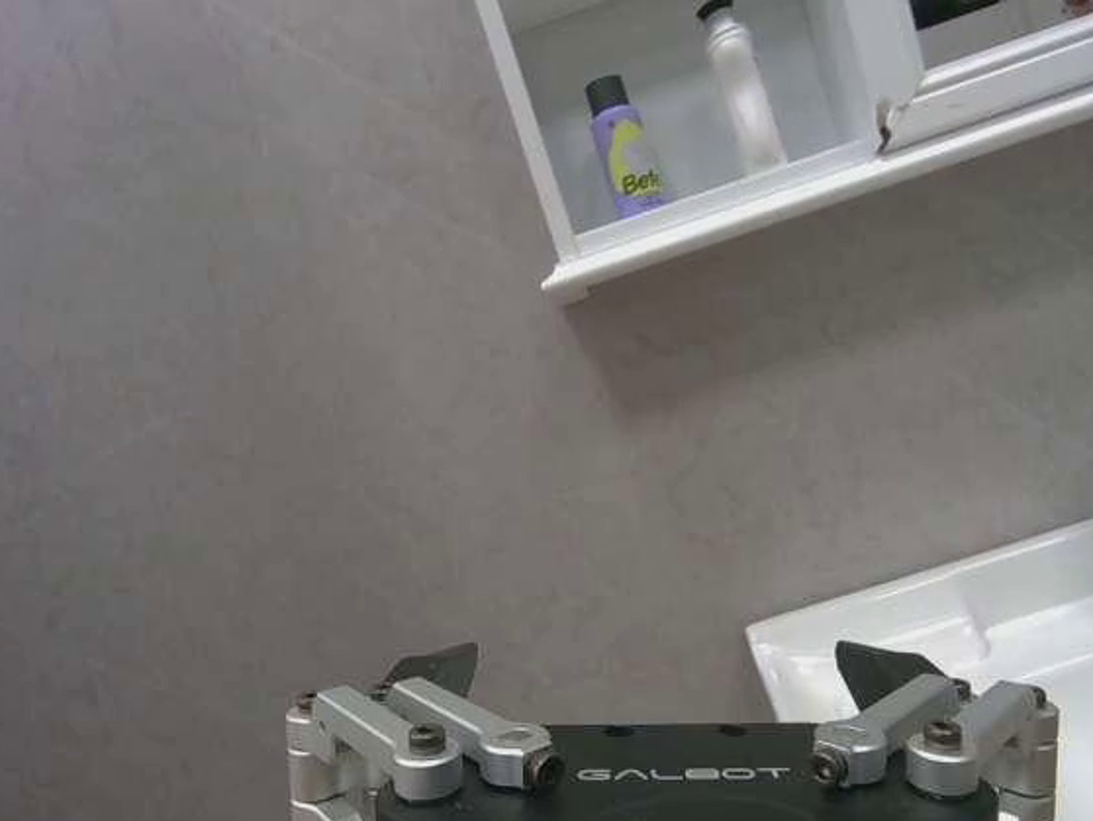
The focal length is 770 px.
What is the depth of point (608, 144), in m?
0.48
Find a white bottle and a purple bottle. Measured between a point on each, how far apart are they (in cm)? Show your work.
White bottle: pixel (729, 48), depth ≈ 46.0 cm
Purple bottle: pixel (629, 167), depth ≈ 47.7 cm
Difference across the image ≈ 8.9 cm
Depth difference = 47.7 - 46.0 = 1.7 cm
Distance = sqrt(difference across the image^2 + depth difference^2) = sqrt(8.9^2 + 1.7^2) = 9.1 cm
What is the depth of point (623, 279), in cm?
53.9
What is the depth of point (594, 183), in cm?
52.5
